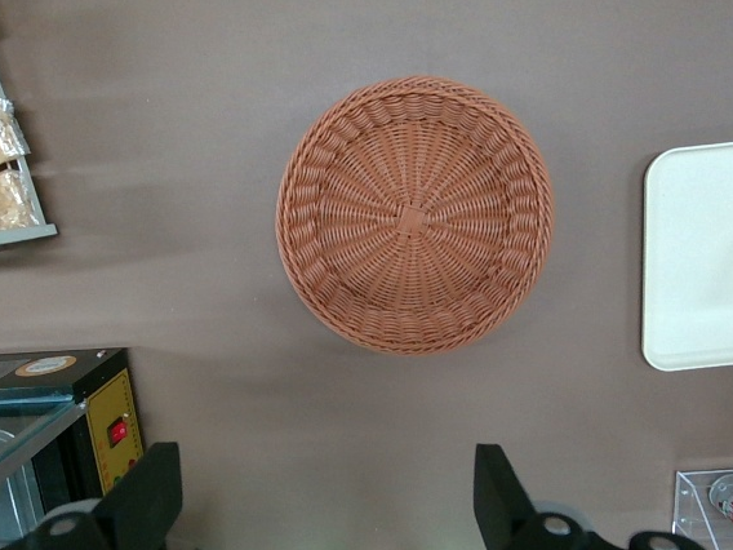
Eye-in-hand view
<question>Estimate the camera's range to the spot at column 173, row 152.</question>
<answer>58cm</answer>
<question>I'd like the distance from the camera to the basket near column 416, row 214.</question>
<answer>57cm</answer>
<question>Which is the more faraway one, the spot at column 173, row 460 or the spot at column 85, row 138?</question>
<answer>the spot at column 85, row 138</answer>
<question>Looking at this photo, what's the depth of the spot at column 141, row 403?</question>
<answer>64cm</answer>
<question>Give me the depth of the spot at column 385, row 452.</question>
<answer>65cm</answer>
